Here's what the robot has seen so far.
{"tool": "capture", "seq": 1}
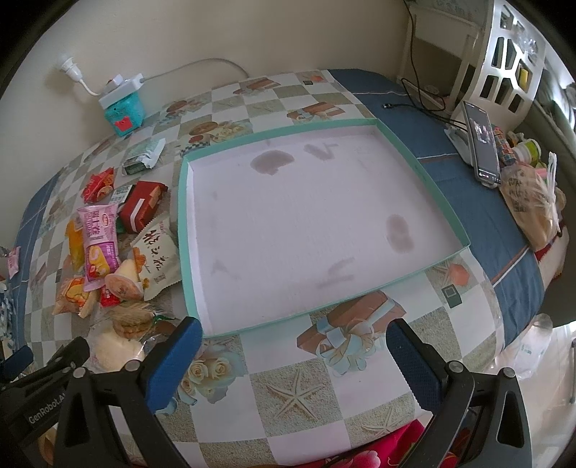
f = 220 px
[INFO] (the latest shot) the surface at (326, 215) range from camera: 9.3 in
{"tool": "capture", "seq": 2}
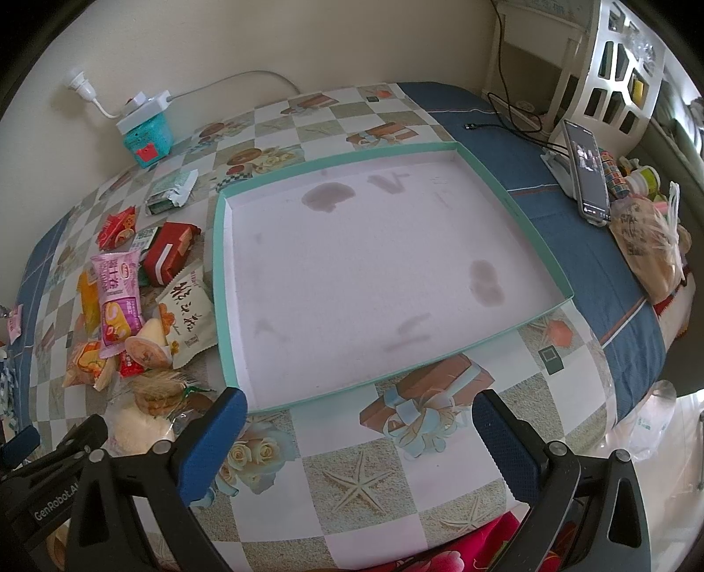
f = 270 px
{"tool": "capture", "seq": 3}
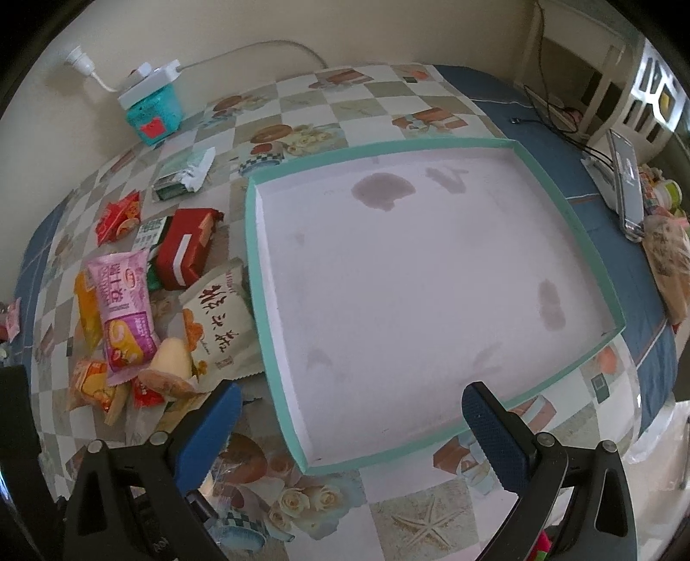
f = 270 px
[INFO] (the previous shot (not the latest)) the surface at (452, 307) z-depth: 8.4 in
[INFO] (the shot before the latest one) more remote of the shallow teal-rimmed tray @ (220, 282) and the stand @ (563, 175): the stand
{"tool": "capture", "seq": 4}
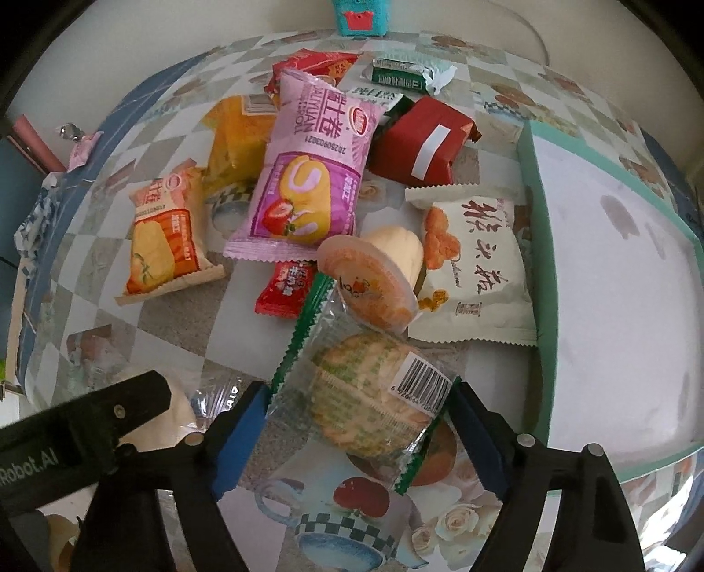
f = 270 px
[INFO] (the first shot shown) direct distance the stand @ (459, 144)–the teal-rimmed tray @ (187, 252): 19.4 in
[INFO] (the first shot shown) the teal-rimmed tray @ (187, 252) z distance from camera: 7.8 in
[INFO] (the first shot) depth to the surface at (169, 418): 5.8 in
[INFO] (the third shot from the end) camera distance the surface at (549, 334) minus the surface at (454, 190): -3.5 in
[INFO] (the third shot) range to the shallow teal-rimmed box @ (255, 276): 6.6 in
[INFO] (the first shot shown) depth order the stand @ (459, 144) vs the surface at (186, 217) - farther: the stand @ (459, 144)
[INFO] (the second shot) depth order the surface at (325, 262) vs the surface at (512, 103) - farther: the surface at (512, 103)
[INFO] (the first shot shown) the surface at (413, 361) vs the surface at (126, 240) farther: the surface at (126, 240)
